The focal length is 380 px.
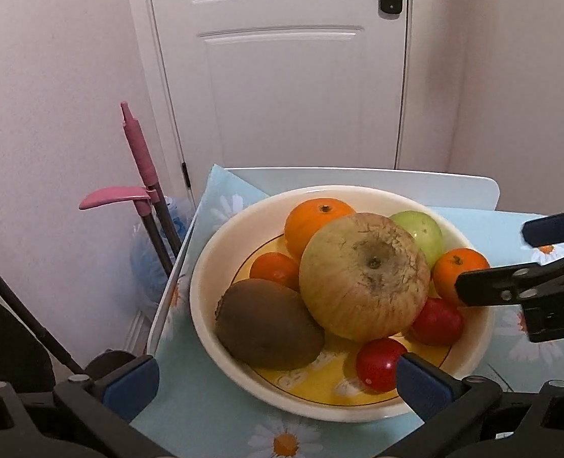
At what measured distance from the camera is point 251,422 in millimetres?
196

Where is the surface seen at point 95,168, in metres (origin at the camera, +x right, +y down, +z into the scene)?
(-0.474, -0.167, 0.879)

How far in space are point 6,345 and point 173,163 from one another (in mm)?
1038

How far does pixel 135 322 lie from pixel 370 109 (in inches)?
39.16

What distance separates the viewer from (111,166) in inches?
37.56

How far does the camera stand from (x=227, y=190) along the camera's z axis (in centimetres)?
31.3

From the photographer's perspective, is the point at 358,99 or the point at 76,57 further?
the point at 358,99

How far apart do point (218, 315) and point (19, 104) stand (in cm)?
66.8

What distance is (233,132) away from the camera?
124.5 centimetres

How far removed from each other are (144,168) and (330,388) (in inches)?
14.08

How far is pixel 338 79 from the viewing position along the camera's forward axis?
109.3cm

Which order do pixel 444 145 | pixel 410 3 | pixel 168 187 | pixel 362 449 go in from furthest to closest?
pixel 168 187 → pixel 444 145 → pixel 410 3 → pixel 362 449

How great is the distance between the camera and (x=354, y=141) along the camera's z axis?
123.1 cm

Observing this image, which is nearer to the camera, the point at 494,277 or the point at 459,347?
the point at 494,277

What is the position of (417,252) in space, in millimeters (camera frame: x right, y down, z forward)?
(73, 11, 193)

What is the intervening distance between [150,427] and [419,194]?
28.8cm

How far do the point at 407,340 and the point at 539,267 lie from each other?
0.113 m

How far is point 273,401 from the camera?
0.172 m

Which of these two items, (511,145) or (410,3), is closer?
(511,145)

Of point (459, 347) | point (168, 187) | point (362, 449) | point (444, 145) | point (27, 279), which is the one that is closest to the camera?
point (362, 449)

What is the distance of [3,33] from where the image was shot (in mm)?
489

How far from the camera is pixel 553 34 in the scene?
0.510 metres

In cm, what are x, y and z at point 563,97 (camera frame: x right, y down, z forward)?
(51.5, -26.2, 52.2)
